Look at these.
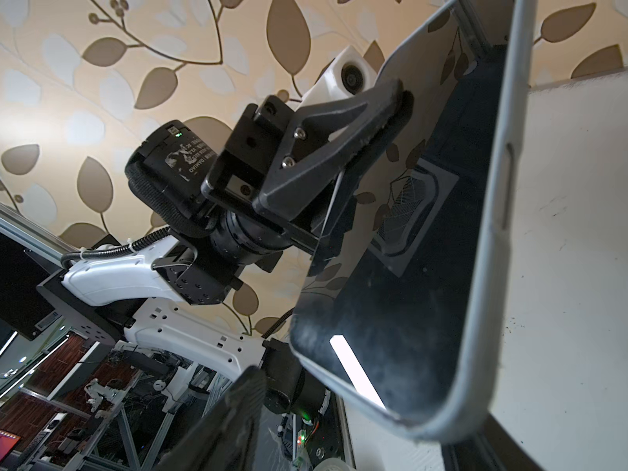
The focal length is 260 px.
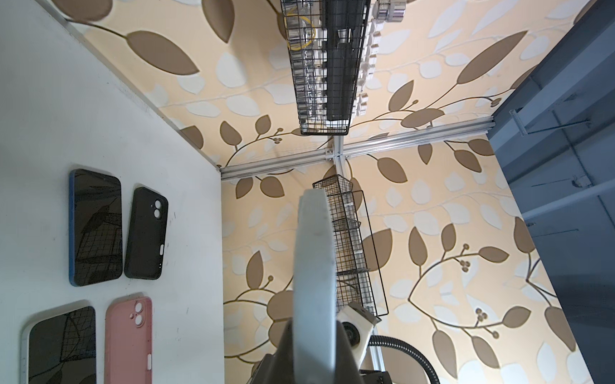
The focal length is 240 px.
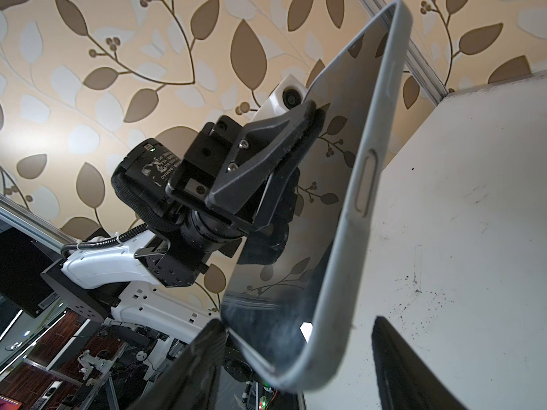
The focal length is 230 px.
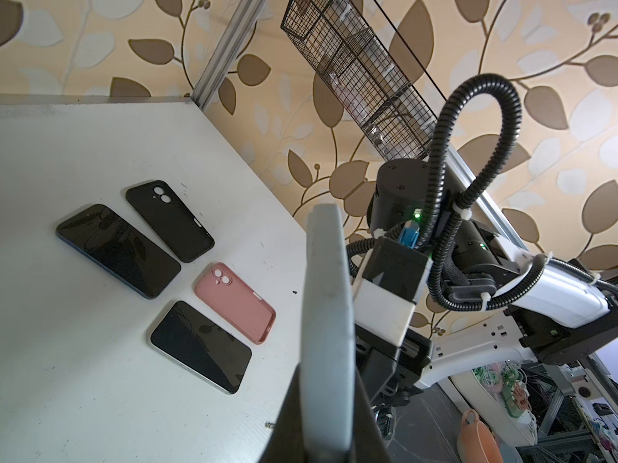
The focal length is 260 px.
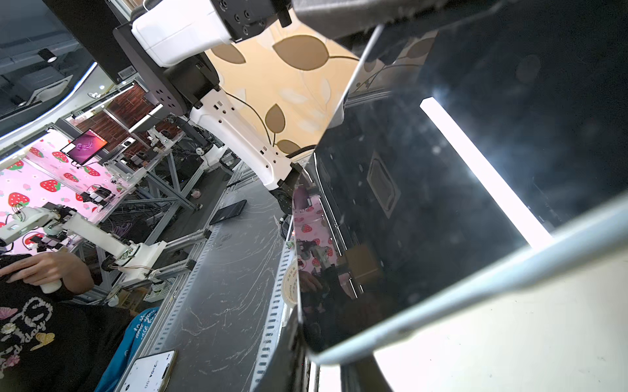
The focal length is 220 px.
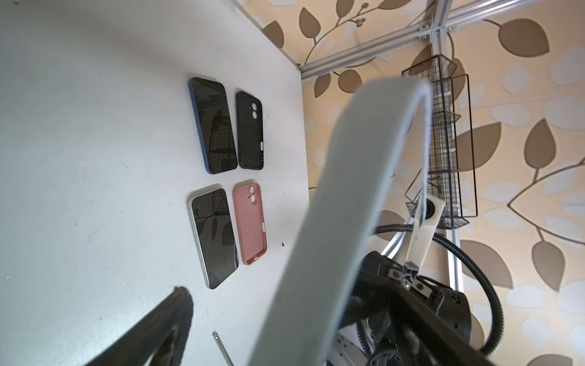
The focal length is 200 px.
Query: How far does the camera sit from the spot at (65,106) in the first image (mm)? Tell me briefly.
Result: The depth is 616 mm.
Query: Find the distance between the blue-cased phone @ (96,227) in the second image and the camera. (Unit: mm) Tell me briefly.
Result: It's roughly 346 mm from the lens.
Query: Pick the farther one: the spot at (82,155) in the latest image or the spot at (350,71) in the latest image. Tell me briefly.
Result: That would be the spot at (350,71) in the latest image.
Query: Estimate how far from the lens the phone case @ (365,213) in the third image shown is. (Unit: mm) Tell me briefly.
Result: The depth is 63 mm.
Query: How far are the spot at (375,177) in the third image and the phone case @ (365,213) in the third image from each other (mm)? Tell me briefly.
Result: They're about 12 mm apart.
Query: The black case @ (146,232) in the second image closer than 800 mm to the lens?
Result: Yes
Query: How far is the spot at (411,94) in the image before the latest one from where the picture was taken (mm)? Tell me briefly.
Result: About 63 mm.
